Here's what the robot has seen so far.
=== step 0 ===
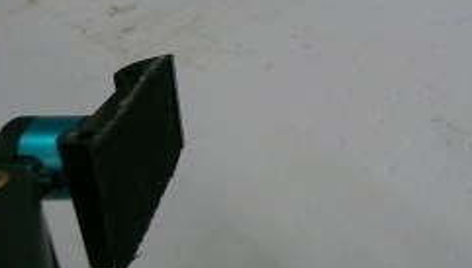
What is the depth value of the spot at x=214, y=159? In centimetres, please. 22.2 cm
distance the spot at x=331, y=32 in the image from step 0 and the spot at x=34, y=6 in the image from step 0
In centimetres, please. 23.0 cm
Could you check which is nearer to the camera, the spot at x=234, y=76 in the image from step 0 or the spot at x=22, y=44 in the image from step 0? The spot at x=234, y=76 in the image from step 0
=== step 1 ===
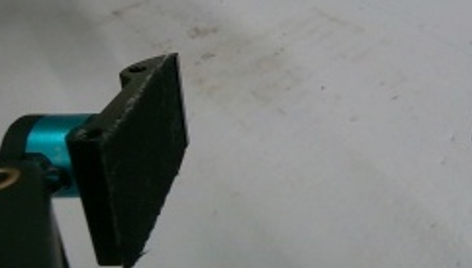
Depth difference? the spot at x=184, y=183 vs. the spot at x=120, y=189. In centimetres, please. 14.2 cm
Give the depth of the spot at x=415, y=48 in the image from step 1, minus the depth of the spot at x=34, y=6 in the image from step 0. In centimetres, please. -6.5 cm
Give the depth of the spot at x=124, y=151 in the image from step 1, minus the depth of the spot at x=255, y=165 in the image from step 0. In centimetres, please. -13.5 cm
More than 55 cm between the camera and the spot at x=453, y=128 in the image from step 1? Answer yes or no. No
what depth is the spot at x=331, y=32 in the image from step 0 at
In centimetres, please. 28.8 cm
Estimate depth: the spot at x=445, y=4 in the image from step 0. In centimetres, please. 30.0 cm
